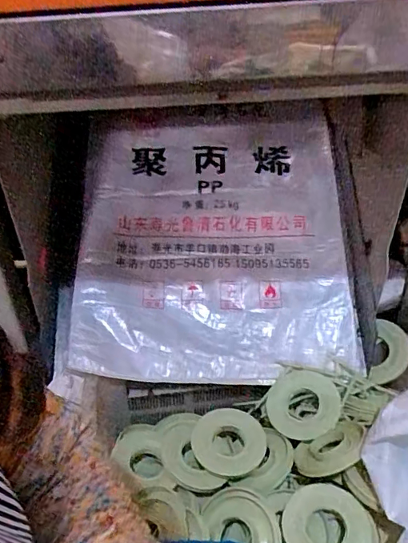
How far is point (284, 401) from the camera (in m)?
0.874
